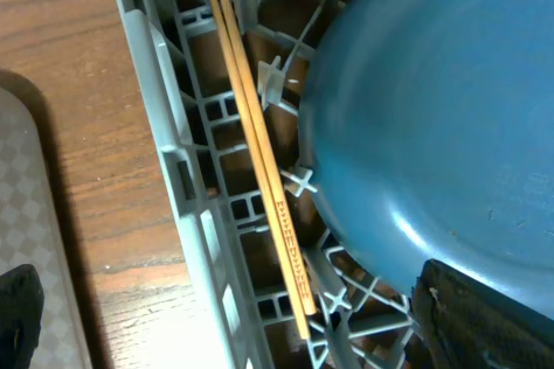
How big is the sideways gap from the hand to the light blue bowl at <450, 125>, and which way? right 9.4 cm
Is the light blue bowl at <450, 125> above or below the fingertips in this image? above
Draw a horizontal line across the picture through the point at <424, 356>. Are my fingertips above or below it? above
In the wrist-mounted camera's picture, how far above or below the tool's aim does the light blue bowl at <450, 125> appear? up 1.8 cm
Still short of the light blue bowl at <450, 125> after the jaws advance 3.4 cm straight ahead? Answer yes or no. yes
